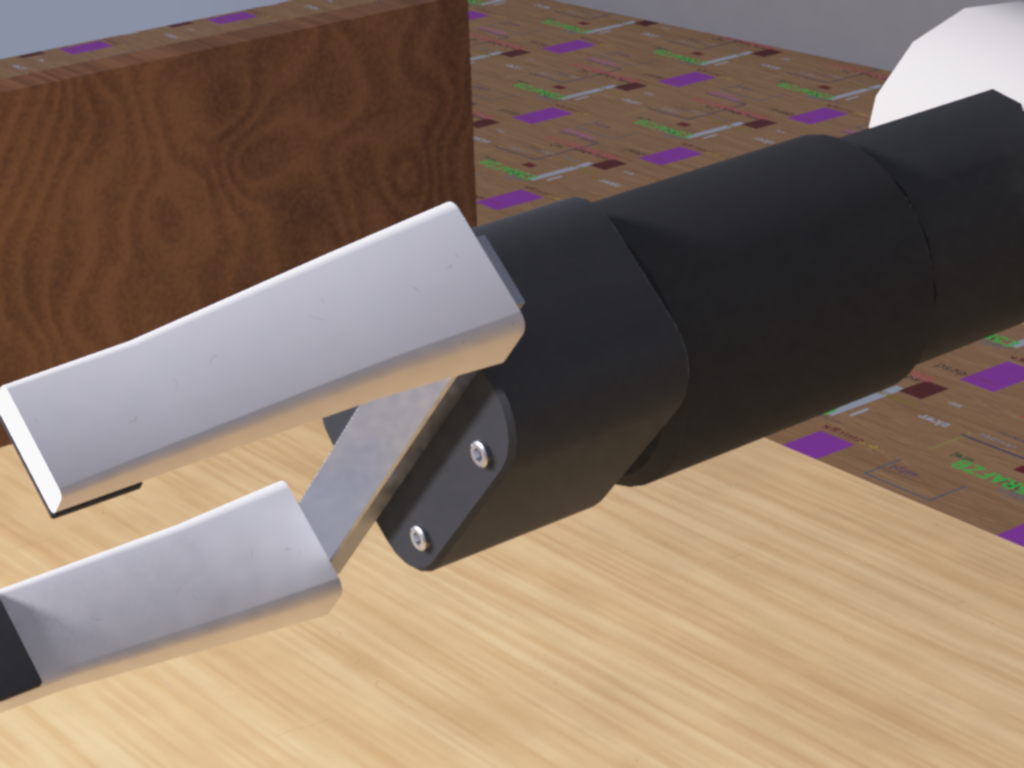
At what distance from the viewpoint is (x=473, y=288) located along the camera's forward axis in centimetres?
41.5

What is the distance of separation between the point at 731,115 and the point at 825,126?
16.8cm

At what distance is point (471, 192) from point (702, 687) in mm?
409

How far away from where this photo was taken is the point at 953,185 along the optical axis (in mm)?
514

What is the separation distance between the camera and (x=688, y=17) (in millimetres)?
4704

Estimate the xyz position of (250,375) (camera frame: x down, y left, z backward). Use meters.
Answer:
(-0.001, 0.042, -0.399)

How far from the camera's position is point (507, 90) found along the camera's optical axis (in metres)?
4.35

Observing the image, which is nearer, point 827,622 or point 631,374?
point 631,374

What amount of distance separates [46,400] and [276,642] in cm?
53.8

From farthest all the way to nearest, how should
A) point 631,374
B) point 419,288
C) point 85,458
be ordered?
1. point 631,374
2. point 419,288
3. point 85,458

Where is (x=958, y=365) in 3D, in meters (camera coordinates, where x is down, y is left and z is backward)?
(-0.023, -0.553, -3.092)

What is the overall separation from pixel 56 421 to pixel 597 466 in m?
0.12

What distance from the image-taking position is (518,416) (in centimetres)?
44.1

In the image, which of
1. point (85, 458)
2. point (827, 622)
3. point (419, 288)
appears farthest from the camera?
point (827, 622)

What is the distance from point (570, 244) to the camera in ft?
1.52

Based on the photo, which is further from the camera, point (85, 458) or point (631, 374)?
point (631, 374)

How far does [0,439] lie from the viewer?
43.08 inches

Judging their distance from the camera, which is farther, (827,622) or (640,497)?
(640,497)

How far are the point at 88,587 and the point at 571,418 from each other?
100 mm

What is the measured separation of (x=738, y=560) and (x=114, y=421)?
0.60 meters

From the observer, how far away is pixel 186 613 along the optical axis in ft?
1.57

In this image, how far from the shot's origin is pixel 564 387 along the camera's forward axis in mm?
447

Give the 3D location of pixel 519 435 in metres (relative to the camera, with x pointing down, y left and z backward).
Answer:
(0.009, -0.001, -0.442)
